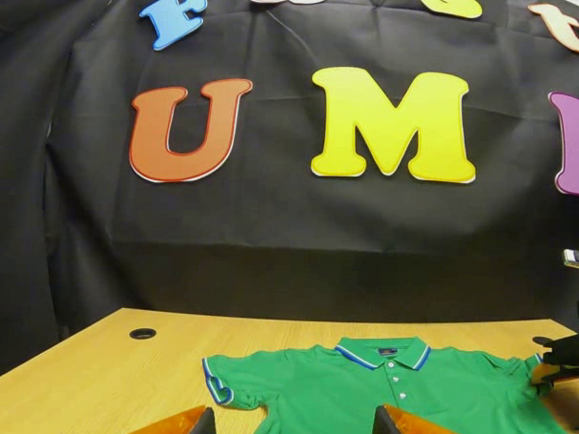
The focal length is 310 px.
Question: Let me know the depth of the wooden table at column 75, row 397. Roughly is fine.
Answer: around 25 centimeters

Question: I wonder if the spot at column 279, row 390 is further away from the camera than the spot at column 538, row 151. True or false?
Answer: false

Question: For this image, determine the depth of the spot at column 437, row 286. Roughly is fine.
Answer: around 60 centimeters

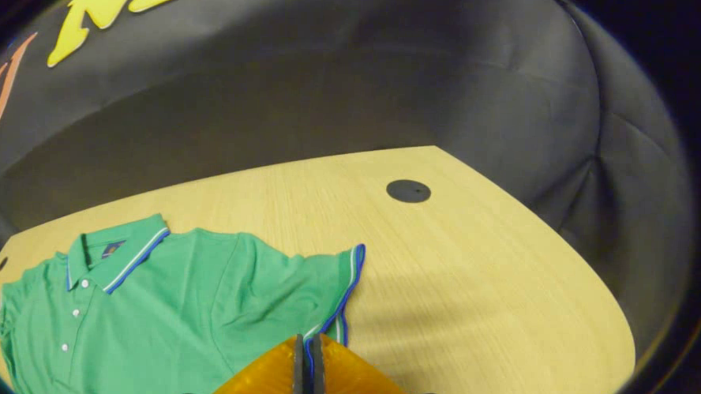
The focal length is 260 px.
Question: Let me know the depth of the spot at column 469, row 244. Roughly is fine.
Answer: around 22 centimeters

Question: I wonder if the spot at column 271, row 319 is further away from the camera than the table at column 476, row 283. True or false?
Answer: false

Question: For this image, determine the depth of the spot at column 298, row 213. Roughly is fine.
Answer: around 26 centimeters

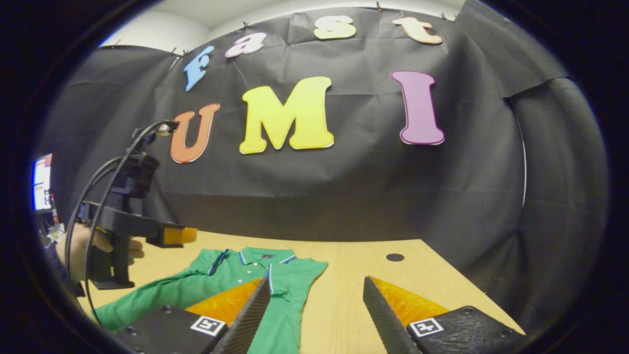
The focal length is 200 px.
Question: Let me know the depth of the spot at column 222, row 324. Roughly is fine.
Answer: around 6 centimeters

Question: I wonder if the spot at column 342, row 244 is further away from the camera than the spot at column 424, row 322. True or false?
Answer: true

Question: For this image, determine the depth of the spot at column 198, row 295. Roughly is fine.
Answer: around 27 centimeters

